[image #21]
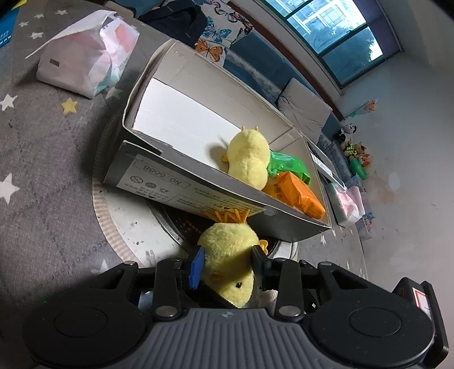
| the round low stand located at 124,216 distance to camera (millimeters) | 156 |
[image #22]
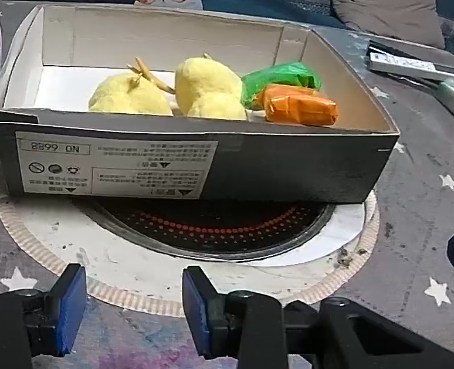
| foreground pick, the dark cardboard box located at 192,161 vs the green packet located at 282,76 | dark cardboard box |
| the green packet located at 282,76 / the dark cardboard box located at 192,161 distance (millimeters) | 113 |
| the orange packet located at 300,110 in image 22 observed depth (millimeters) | 275 |
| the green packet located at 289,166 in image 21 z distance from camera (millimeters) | 259 |
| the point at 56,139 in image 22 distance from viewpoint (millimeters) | 233 |
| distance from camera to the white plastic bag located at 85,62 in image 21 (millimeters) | 130 |
